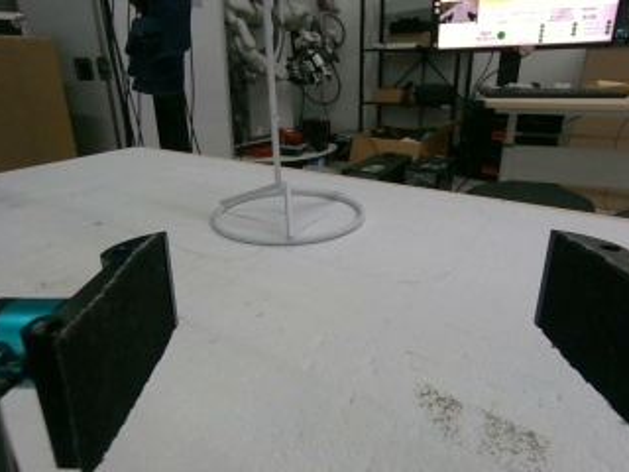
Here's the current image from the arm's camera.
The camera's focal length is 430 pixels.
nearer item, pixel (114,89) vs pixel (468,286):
pixel (468,286)
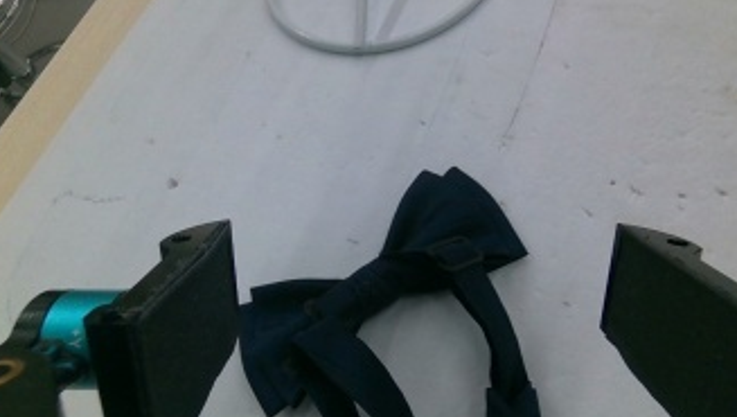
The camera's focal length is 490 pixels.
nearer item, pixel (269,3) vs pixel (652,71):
pixel (652,71)
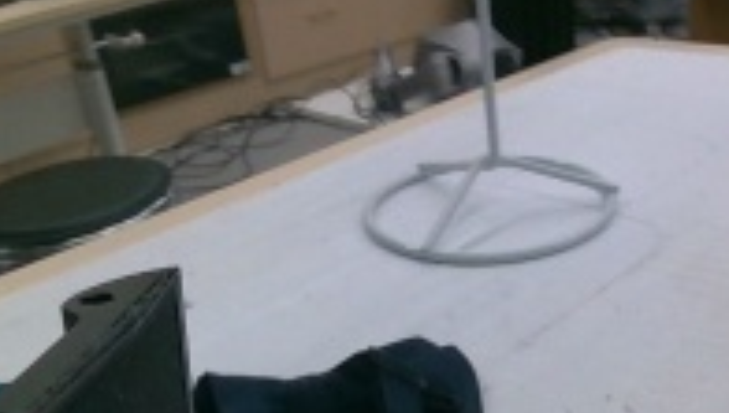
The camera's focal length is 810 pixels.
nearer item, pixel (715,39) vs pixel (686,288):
pixel (686,288)
